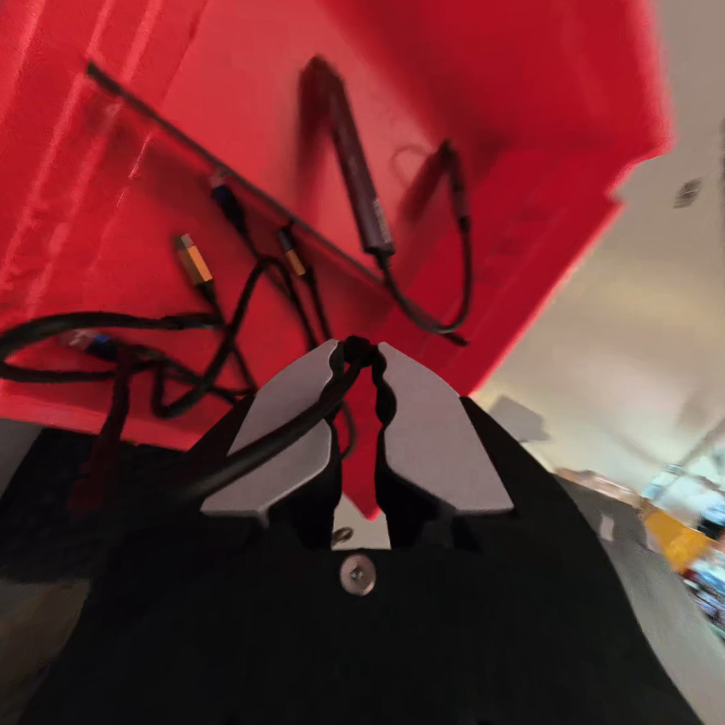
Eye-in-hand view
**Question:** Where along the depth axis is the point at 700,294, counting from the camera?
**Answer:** 0.545 metres

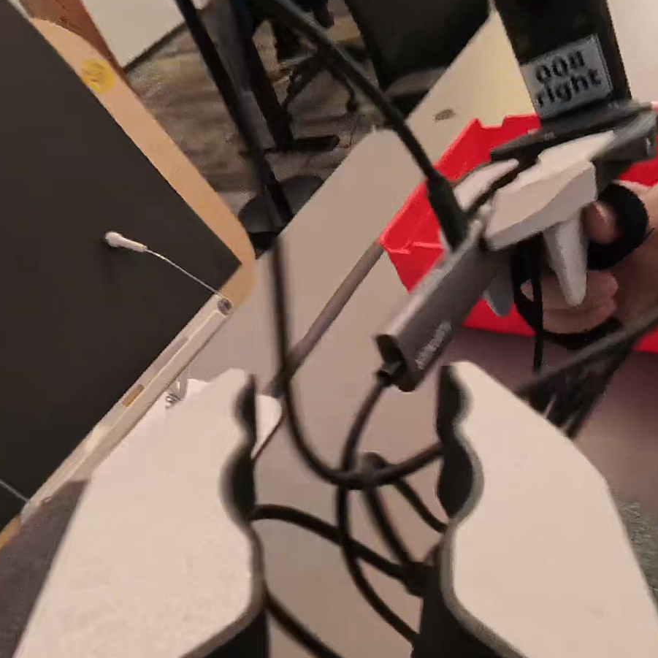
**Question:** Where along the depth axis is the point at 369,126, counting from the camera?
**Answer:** 2.759 metres

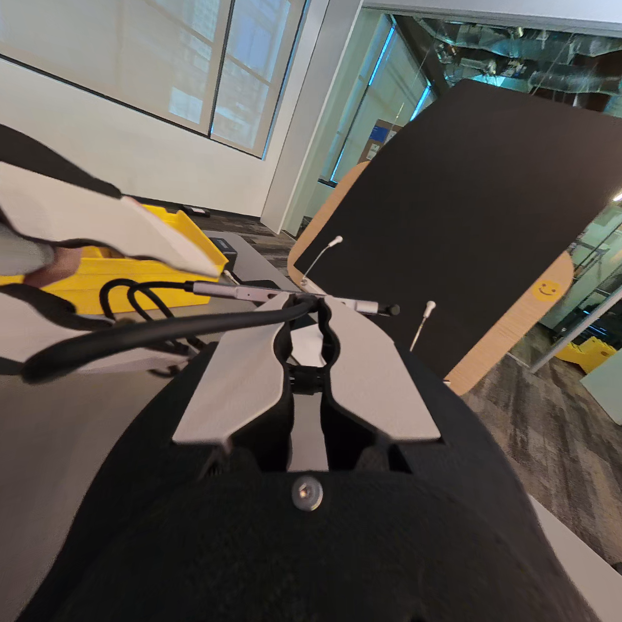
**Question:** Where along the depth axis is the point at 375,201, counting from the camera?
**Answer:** 0.410 metres

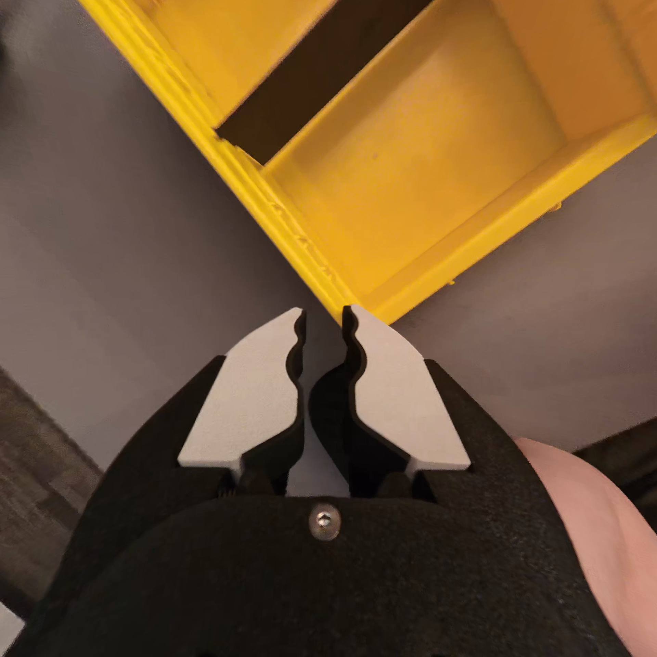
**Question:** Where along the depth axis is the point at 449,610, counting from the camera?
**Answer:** 0.040 metres

